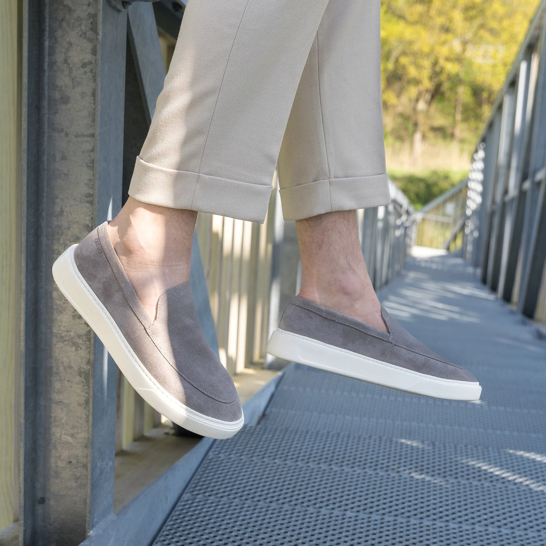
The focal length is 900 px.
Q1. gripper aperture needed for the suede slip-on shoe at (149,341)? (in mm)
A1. 110mm

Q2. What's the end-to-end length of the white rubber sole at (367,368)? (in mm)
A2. 292mm

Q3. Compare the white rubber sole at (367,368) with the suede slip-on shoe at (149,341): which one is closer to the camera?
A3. the suede slip-on shoe

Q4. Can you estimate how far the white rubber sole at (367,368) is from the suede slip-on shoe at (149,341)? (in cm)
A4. 33.3cm

